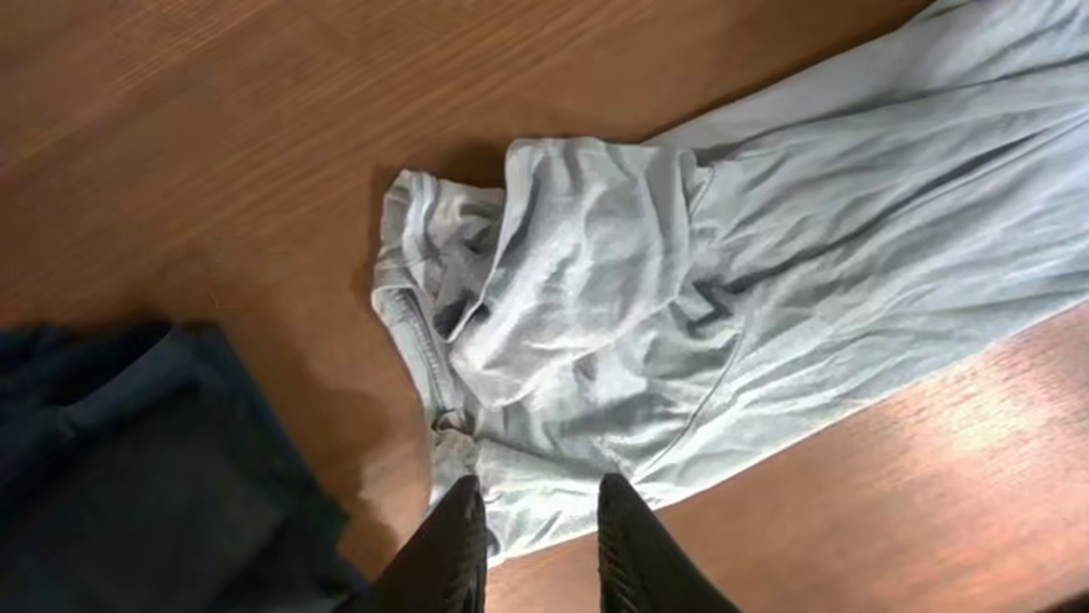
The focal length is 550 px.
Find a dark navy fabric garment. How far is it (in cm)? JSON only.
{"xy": [172, 516], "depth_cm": 28.4}
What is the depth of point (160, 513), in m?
0.283
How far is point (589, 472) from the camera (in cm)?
35.1
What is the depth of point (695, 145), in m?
0.312
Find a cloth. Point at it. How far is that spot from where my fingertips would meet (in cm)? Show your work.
Where the fingertips would meet: pixel (540, 502), depth ≈ 9.5 cm
Cloth: pixel (655, 307), depth ≈ 32.0 cm
Forward = object depth - fingertip depth = 32.0 - 9.5 = 22.5 cm
Right of the fingertips ≈ 6.4 cm
Down from the fingertips ≈ -3.4 cm
Straight-line distance = √(forward² + right² + down²) = √(22.5² + 6.4² + (-3.4)²) = 23.6 cm
